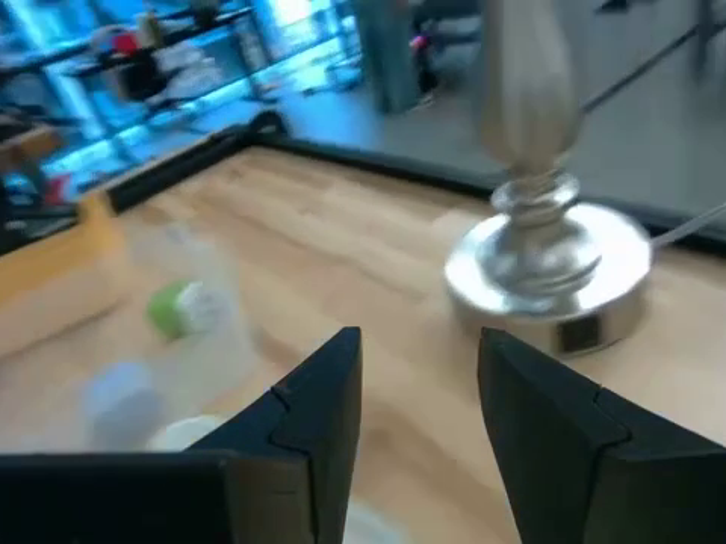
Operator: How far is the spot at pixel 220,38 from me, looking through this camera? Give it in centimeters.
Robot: 388.5 cm.
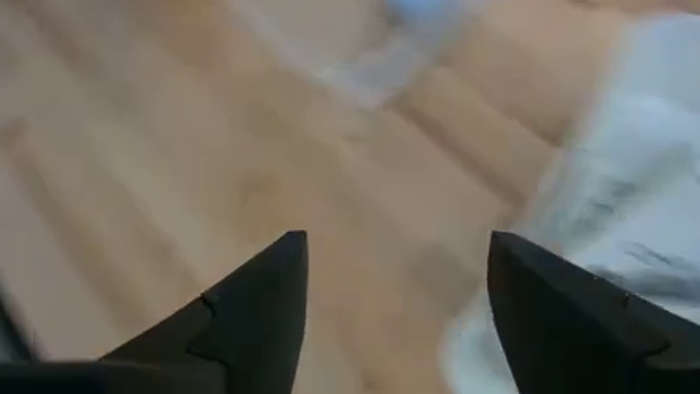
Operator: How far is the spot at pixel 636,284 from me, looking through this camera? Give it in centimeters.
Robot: 27.0 cm.
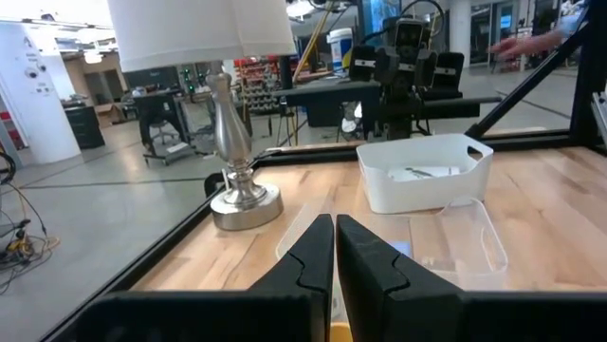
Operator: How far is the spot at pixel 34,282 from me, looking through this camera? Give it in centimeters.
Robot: 205.9 cm.
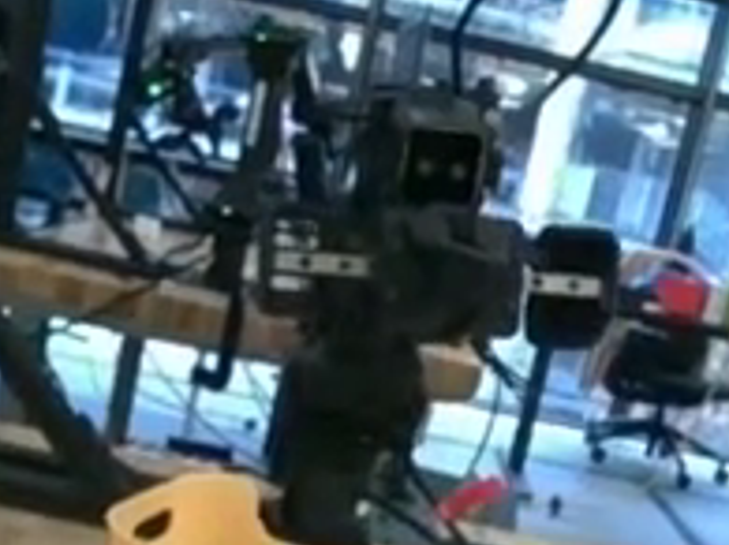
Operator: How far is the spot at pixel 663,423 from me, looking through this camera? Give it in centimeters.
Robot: 412.4 cm.
